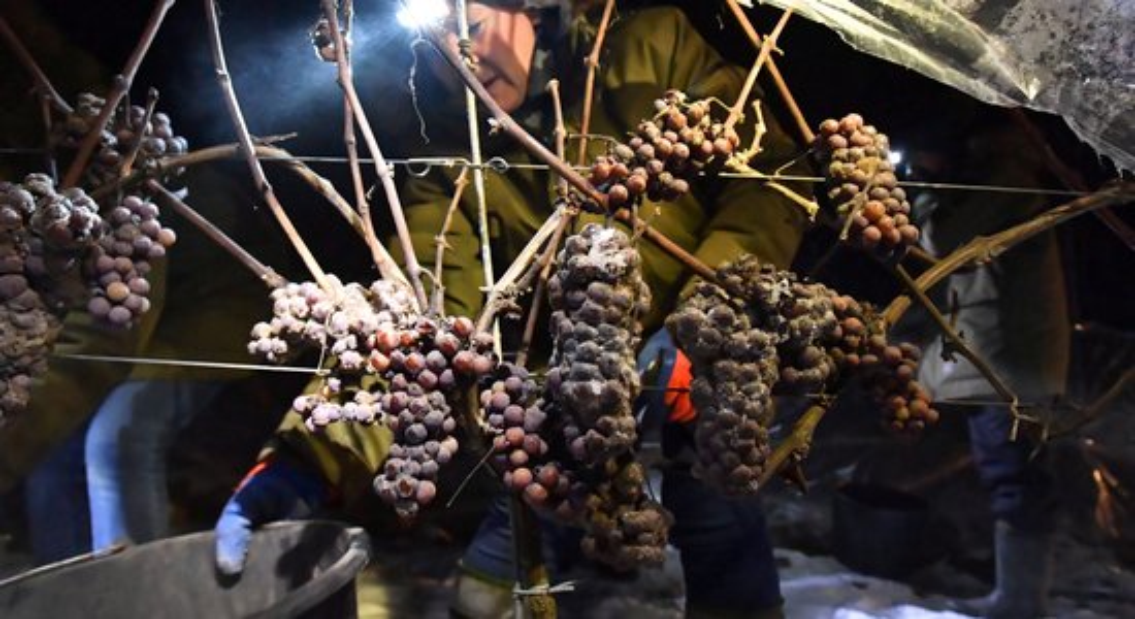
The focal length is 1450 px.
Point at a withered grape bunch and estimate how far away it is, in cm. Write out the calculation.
Position in the image: (601, 395)
Edges: (589, 225), (622, 568)
Size in the image = sqrt((622 - 589)**2 + (568 - 225)**2) = 345 px
Actual size ~ 18.0 cm
Depth = focal length * actual size / size in the image = 1450 * 18.0 / 345 = 75.7 cm
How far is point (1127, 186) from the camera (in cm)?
89.9
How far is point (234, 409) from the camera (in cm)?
106.0
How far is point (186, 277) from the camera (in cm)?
97.1
